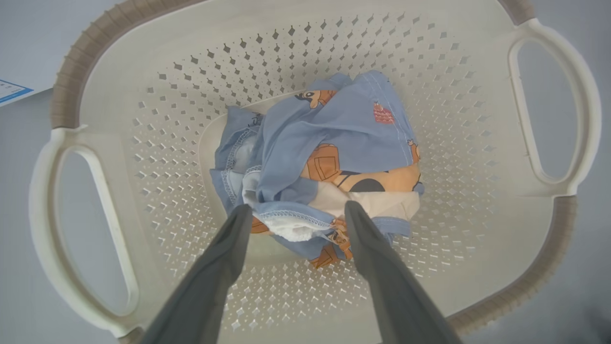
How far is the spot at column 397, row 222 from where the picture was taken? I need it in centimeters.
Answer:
19.0 cm
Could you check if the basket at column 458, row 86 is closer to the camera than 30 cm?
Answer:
yes
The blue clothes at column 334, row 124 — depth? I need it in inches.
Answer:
7.1 in
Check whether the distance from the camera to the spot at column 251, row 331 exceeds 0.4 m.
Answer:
no
